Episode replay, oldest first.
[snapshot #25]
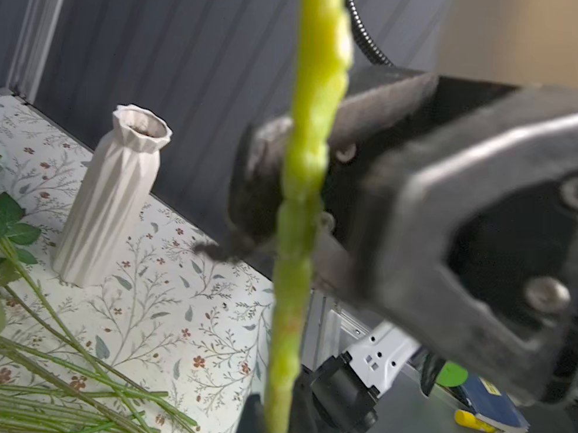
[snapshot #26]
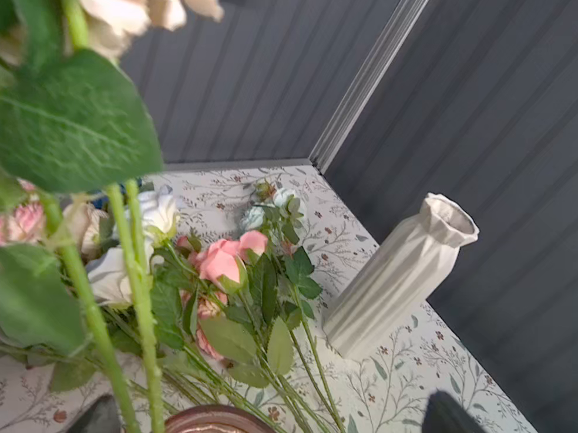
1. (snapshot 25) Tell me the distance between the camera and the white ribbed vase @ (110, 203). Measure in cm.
49.0
